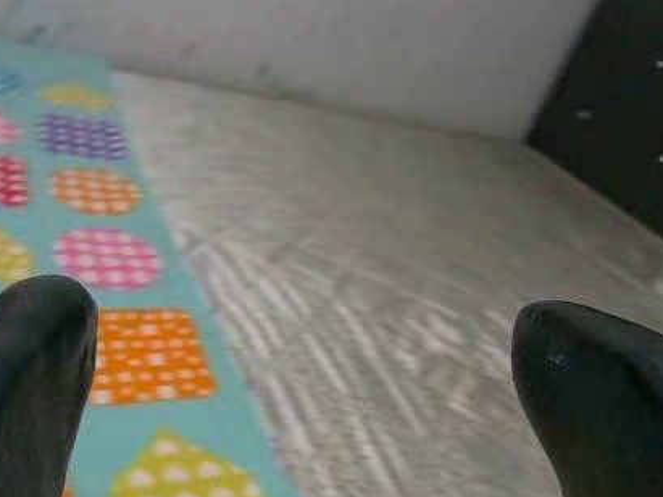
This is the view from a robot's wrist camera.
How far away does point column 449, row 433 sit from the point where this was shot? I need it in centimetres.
roughly 68.5 cm
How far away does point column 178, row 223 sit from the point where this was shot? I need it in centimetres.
roughly 85.7 cm
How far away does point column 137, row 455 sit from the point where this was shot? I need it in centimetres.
roughly 51.3 cm
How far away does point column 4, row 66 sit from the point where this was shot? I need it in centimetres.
roughly 107.2 cm
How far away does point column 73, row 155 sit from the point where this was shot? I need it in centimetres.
roughly 90.6 cm
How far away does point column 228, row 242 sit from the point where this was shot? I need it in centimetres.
roughly 86.3 cm
